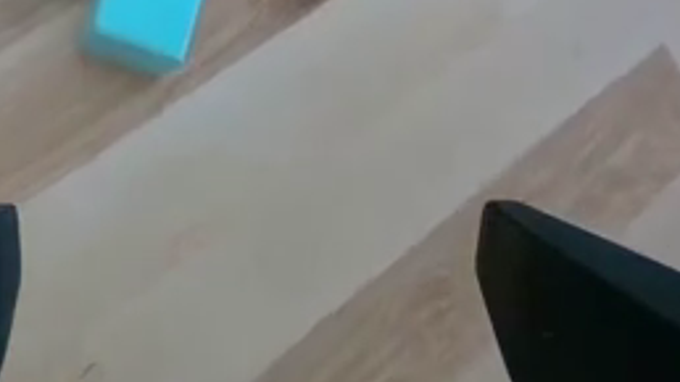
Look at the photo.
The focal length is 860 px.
Operator: How far is pixel column 362, row 320 away from pixel column 114, row 349?
[A] 0.086 m
[B] 0.189 m
[C] 0.415 m
[D] 0.912 m
Robot: [A]
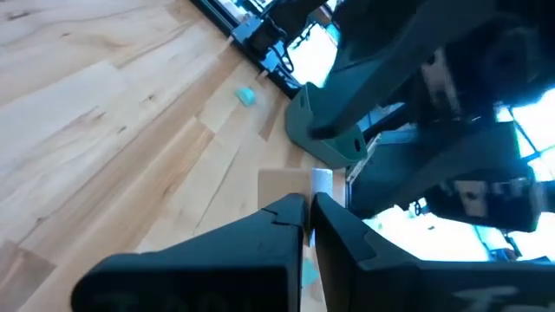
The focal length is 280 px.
Operator: How far is pixel column 296, row 156 away from pixel column 87, row 267?
[A] 0.410 m
[B] 0.242 m
Robot: [A]
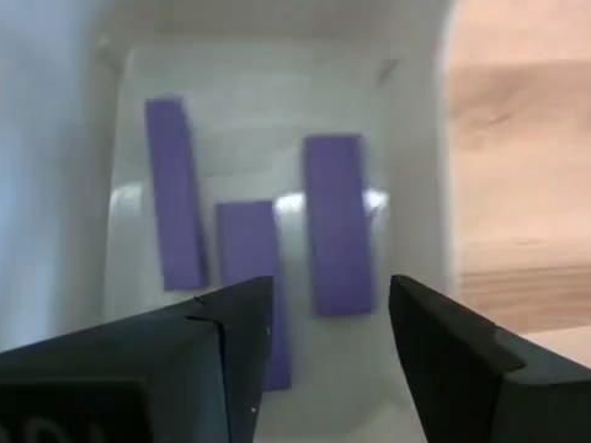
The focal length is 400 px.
Operator: How far is pixel column 142, row 233 away from pixel column 544, row 186?
[A] 0.191 m
[B] 0.329 m
Robot: [A]
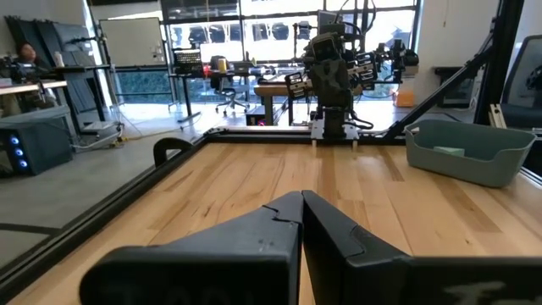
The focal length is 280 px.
Operator: How far is pixel column 435, row 101 away from pixel column 107, row 50?
[A] 22.736 m
[B] 4.846 m
[C] 2.237 m
[D] 10.496 m
Robot: [B]
